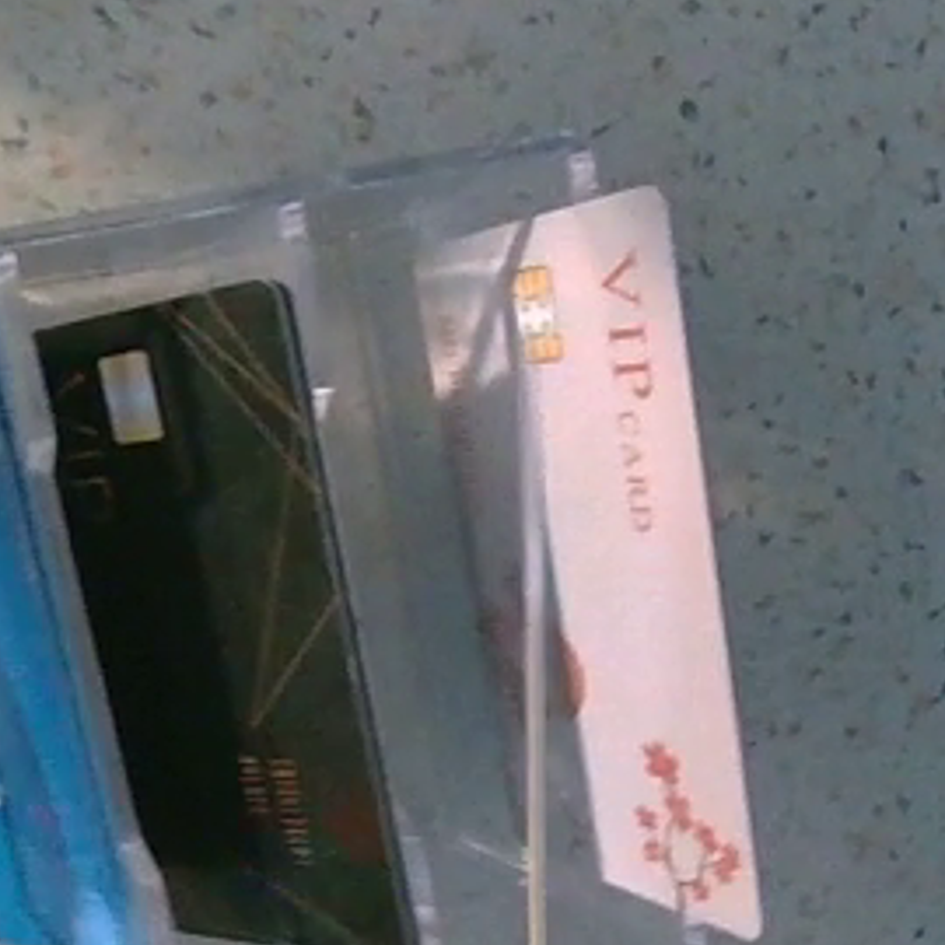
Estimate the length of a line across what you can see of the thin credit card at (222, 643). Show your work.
Actual span ≈ 8.4 cm
Opposite edges: (158, 307), (280, 943)
Span in pixels = √((280 - 158)² + (943 - 307)²) = 648 px
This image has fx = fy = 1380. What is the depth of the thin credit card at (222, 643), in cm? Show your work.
Distance from the camera = focal length × actual span / span in pixels = 1380 × 8.4 / 648 = 17.9 cm
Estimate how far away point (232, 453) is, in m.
0.165
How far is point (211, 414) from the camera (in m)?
0.165
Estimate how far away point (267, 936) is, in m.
0.186
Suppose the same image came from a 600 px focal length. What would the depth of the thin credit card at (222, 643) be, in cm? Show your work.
Distance from the camera = focal length × actual span / span in pixels = 600 × 8.4 / 648 = 7.8 cm
